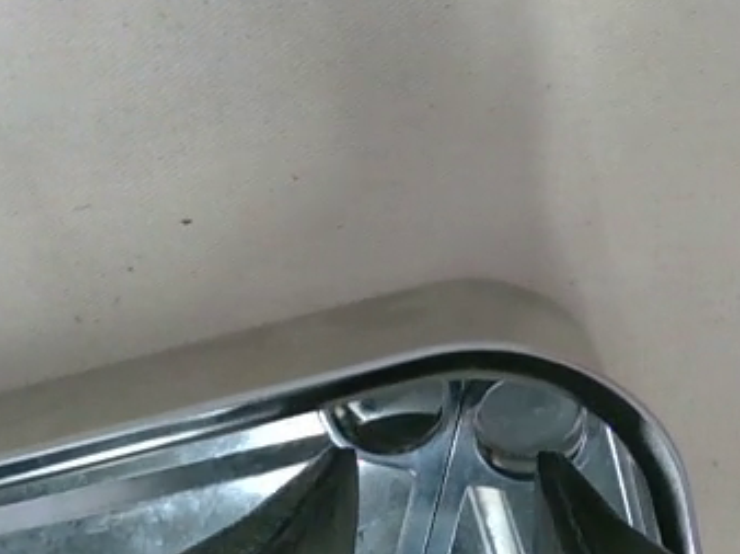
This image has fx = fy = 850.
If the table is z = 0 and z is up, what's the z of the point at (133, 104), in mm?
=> 0 millimetres.
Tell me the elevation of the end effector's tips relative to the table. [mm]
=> 15 millimetres.
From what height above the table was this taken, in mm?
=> 140 millimetres.
